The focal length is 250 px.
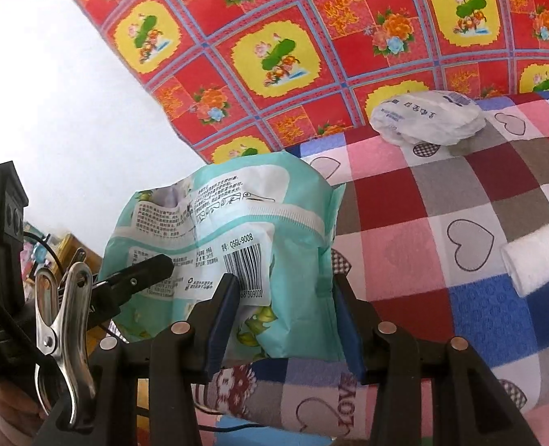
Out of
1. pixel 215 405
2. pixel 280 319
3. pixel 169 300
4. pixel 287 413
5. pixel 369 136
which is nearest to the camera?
pixel 280 319

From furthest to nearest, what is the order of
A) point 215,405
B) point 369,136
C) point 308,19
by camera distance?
point 369,136, point 308,19, point 215,405

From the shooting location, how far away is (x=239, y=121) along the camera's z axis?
1.294 feet

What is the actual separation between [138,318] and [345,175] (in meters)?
0.285

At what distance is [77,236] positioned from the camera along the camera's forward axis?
959 mm

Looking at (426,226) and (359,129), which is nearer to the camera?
(426,226)

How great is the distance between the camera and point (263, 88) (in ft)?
1.120

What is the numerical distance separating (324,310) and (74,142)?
0.695 m

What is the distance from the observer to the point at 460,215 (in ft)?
0.665

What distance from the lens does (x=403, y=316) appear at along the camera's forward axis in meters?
0.185

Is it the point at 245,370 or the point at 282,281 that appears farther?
the point at 245,370

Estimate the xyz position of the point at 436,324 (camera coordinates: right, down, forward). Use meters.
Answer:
(0.132, 0.085, 0.164)

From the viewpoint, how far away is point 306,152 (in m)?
0.389

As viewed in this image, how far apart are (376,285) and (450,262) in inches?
2.93

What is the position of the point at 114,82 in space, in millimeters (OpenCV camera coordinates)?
(-301, -255, 342)

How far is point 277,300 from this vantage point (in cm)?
10.5

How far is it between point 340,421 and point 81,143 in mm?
725

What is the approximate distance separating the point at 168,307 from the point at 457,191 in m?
0.291

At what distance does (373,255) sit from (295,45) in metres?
0.284

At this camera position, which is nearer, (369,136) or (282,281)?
(282,281)

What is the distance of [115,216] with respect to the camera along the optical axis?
2.385 ft

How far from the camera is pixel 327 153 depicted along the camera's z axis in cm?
36.4

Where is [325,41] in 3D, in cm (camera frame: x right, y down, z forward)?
(6.4, -24.0, 26.7)
